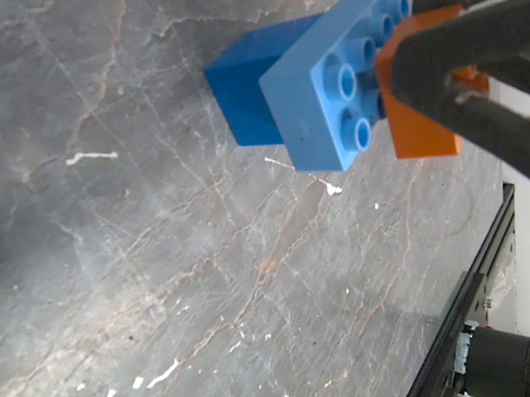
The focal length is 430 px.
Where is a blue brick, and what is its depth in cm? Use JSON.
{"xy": [318, 87], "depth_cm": 12.0}
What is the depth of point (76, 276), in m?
0.124
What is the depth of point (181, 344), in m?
0.155
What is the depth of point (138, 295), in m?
0.140
